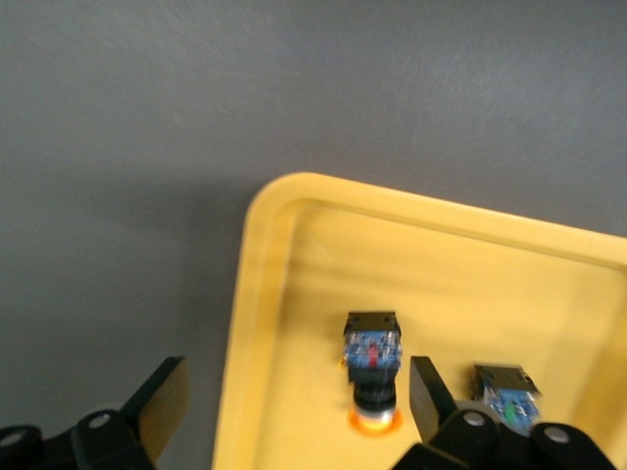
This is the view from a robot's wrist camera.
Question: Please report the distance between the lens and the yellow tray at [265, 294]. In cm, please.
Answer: 24.5

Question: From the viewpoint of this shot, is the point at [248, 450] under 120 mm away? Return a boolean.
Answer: False

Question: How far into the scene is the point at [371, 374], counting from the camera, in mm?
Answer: 238

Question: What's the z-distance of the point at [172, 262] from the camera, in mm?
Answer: 272

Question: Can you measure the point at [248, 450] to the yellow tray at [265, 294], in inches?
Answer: 5.4

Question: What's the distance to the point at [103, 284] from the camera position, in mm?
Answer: 284

